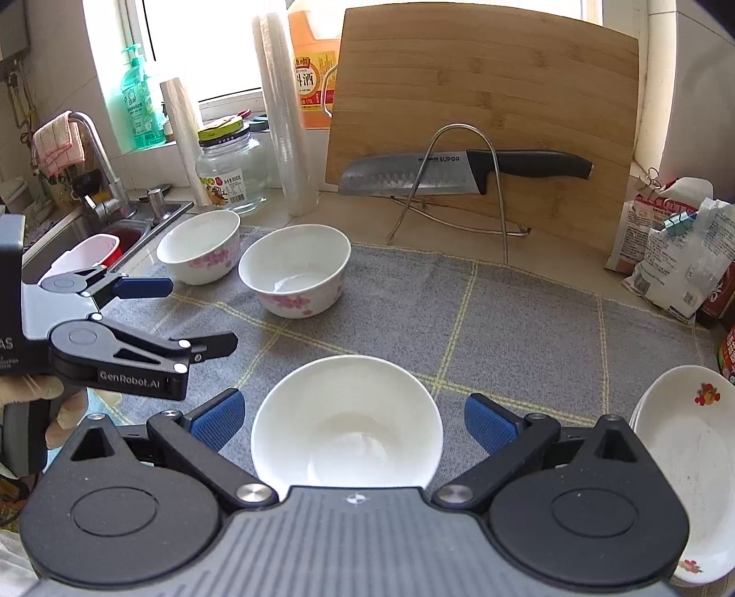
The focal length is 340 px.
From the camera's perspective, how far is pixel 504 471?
60mm

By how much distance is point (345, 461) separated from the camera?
218 millimetres

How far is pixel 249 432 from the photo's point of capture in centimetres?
24.7

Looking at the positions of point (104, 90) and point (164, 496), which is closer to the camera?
point (164, 496)

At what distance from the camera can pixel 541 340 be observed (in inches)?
10.98

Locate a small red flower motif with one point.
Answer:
(707, 395)

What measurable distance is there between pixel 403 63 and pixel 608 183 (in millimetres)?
260

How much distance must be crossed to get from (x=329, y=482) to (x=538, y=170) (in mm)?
324

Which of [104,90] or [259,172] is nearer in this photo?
[259,172]

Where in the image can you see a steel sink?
[82, 225]

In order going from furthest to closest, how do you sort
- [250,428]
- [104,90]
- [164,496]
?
[104,90], [250,428], [164,496]

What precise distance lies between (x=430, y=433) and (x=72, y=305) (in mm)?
240

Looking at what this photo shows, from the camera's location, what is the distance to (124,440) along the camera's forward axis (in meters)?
0.070

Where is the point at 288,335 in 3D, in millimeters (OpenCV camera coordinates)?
(-62, 19, 315)

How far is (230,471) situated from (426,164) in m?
0.356

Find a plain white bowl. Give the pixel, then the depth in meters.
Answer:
(347, 427), 0.233 meters

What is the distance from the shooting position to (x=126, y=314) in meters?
0.362

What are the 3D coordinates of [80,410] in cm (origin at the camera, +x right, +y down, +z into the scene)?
(-18.6, 6.5, 16.9)

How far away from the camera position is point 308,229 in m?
0.351

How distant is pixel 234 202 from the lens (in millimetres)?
486
